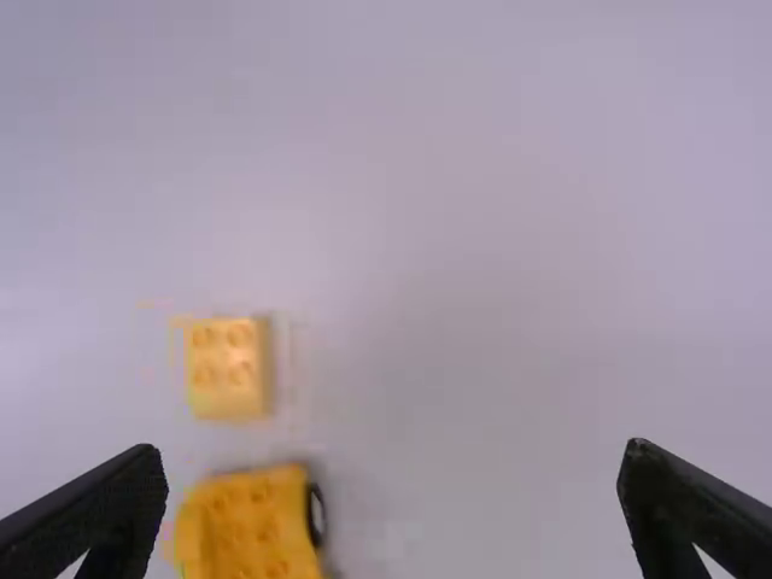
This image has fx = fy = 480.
- Suppose another picture is butted against this photo's left edge. Is the yellow vehicle nearer that shared border than the opposite edge?
A: yes
B: no
- A
- If y counts upward from the bottom of the image, does min(y of the yellow vehicle, y of the studded yellow brick at <230, 368>) equal the y of the yellow vehicle?
A: no
B: yes
- B
